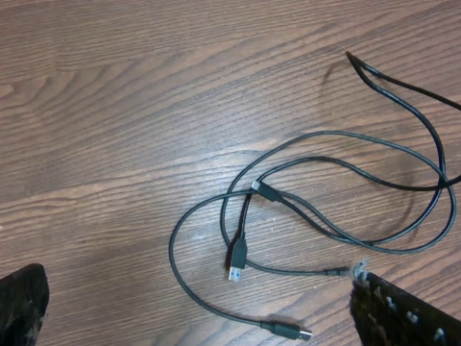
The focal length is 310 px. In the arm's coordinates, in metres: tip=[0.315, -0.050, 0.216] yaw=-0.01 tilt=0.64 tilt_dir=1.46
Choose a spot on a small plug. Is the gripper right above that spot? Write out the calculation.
Small plug: at (238, 250)
Spot straight below the gripper: (186, 246)
Error right in the picture ≈ 0.050 m
Error up in the picture ≈ -0.002 m
Picture right, in the arm's axes = (cos(yaw), sin(yaw)) = (cos(-0.01), sin(-0.01)) = (1.000, -0.010)
Picture up, in the arm's axes = (-sin(yaw), cos(yaw)) = (0.010, 1.000)
Move = error right × picture right + error up × picture up = 0.050 × (1.000, -0.010) + (-0.002) × (0.010, 1.000) = (0.050, -0.003) m
New position = tip + move = (0.315, -0.050) + (0.050, -0.003) = (0.365, -0.053) m
Length of the move = √(0.050² + (-0.003)²) = 0.050 m
Lined up (within 0.02 m)? 0.050 ≥ 0.02, so no
